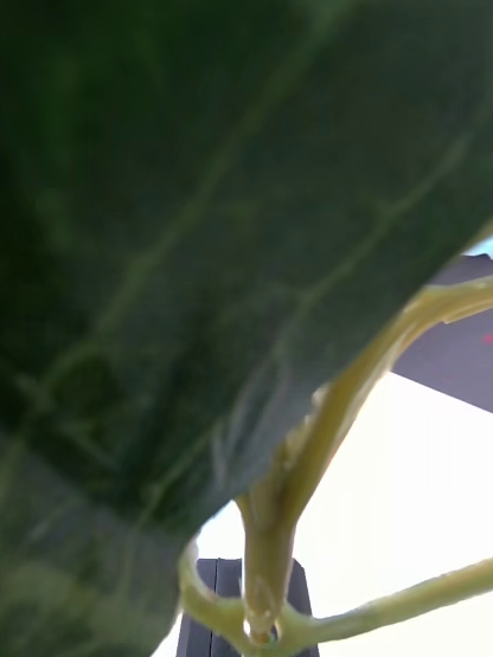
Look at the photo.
Question: Which sits further from the lens, pixel <389, 542> or pixel <416, 412>? Answer in a sentence.
Answer: Pixel <416, 412> sits farther back.

Question: What's the camera's distance to pixel <450, 487>, in millimeters? Tell me briefly.
Answer: Maybe 529 millimetres.

Question: What distance separates pixel <484, 503> from pixel <416, 412>, in millimeters? Tell me briefly.
Answer: approx 176 millimetres

Question: Tell me the depth offset from pixel <484, 503> to pixel <443, 425>. [millimeters] Tell me briefly.
Answer: By about 120 millimetres.

Question: Which object, pixel <418, 645> or pixel <343, 547>, has more distance to the camera? Tell me briefly.
Answer: pixel <343, 547>

Question: Checking: how far is pixel <418, 645> from pixel <343, 547>, in millimeters? Tell me briefly.
Answer: About 131 millimetres apart.

